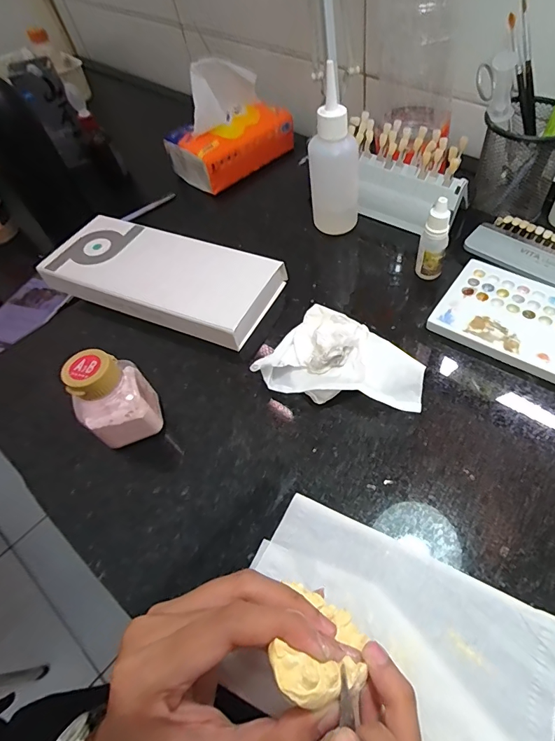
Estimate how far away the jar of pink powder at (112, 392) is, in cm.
27.9
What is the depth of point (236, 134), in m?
0.547
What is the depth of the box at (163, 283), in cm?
37.9
